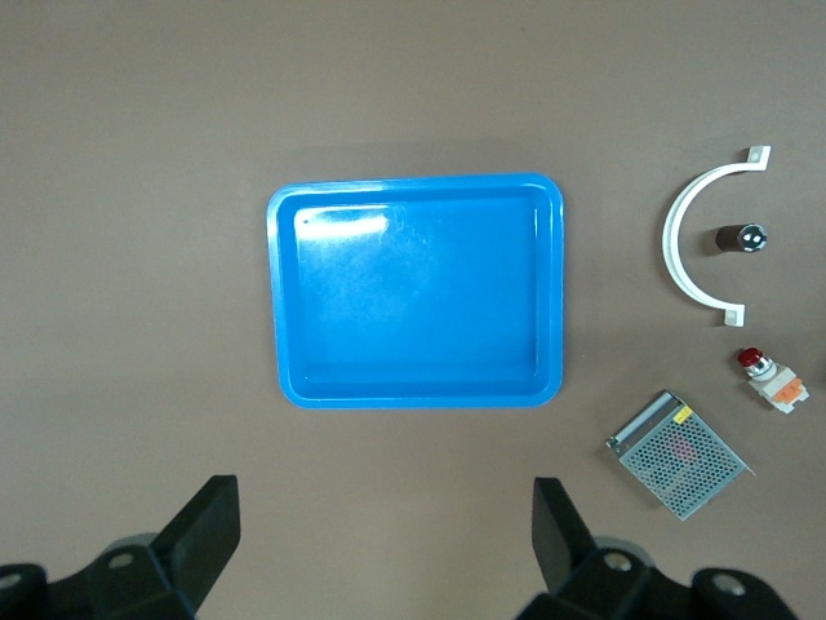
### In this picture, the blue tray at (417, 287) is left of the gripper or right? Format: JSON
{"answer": "right"}

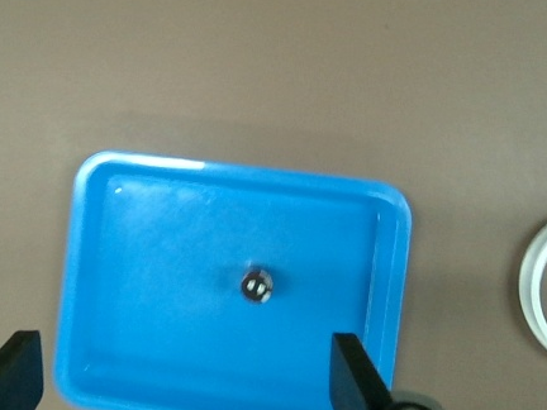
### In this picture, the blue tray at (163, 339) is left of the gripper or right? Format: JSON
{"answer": "left"}

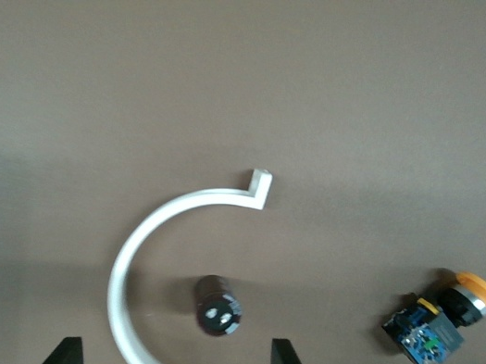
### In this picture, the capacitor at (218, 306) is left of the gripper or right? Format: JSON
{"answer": "right"}

